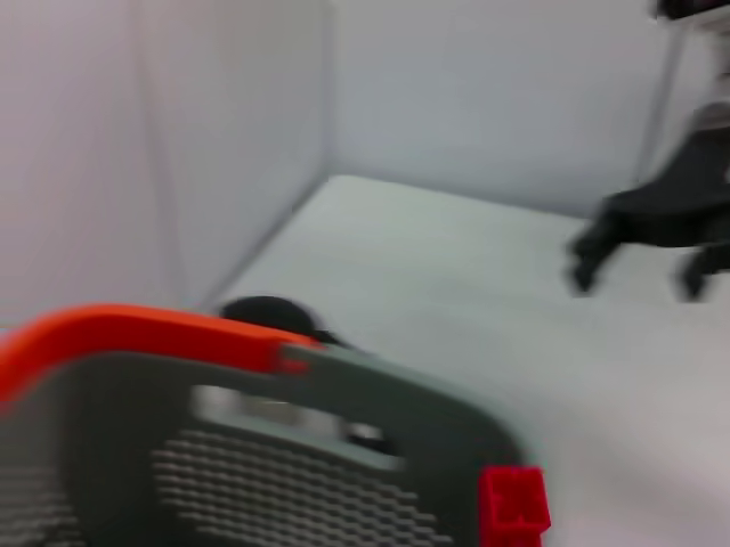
> depth check: the spot at (275, 197) vs the spot at (71, 333), which is farther
Reply in plain English.
Between the spot at (275, 197) and the spot at (71, 333), the more distant from the lens is the spot at (275, 197).
> Could you estimate how far the spot at (325, 139) is from the camera? Round it. Reply in plain English.
The spot at (325, 139) lies at roughly 88 cm from the camera.
> What distance is there between the spot at (325, 139) and the spot at (528, 360)? Round it. Reply in plain English.
The real-world distance between the spot at (325, 139) and the spot at (528, 360) is approximately 41 cm.
> Which has the larger depth value, the spot at (640, 452) or the spot at (528, 360)? Reply in plain English.
Comparing the spot at (528, 360) and the spot at (640, 452), the more distant object is the spot at (528, 360).
